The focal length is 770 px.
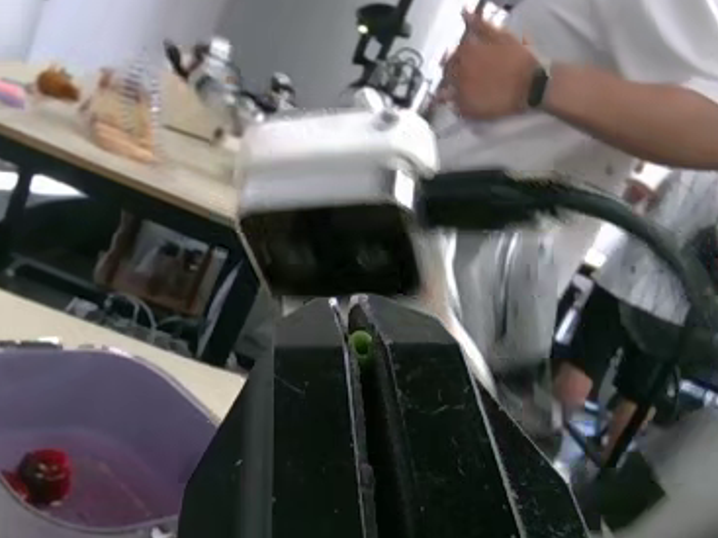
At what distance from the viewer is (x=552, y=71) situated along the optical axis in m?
0.918

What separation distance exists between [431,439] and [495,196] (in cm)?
12.0

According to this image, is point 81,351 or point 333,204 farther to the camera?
point 81,351

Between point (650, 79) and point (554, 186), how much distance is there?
856 millimetres

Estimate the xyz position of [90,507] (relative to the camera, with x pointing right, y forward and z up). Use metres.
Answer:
(-0.143, 0.397, -0.127)

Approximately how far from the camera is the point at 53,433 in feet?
1.432

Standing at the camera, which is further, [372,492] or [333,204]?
[333,204]

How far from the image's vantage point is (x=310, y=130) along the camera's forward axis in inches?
7.25

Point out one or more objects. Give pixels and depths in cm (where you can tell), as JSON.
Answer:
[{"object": "green stem", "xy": [359, 345]}, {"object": "person", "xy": [605, 49], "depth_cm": 97.2}]

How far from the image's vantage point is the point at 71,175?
116.8cm

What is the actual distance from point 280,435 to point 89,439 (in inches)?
16.56

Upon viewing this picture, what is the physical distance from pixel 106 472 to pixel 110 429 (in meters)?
0.032

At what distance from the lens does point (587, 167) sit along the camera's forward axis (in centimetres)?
98.6

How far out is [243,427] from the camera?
0.222 feet

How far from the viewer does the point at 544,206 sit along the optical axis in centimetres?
17.9

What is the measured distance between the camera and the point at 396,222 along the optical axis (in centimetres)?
18.1

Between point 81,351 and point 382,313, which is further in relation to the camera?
point 81,351

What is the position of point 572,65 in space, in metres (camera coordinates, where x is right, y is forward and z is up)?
(0.245, 0.921, 0.236)
